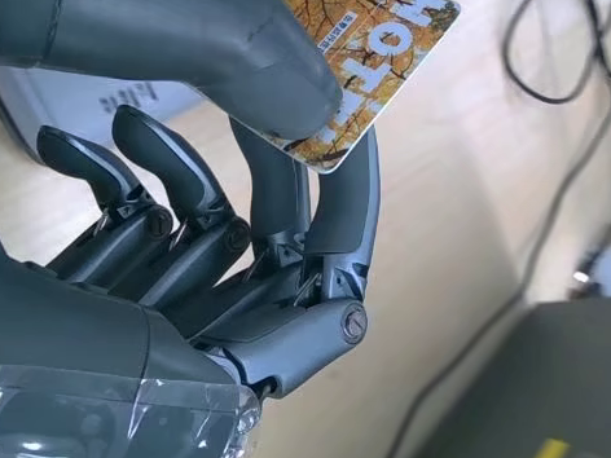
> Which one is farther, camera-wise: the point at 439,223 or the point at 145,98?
point at 439,223
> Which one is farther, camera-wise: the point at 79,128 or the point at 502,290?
point at 502,290
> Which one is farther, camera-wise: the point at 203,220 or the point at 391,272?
point at 391,272
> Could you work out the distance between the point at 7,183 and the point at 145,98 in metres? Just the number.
0.066
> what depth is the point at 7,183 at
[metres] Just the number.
0.229
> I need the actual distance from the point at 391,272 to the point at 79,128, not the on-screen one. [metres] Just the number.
0.227
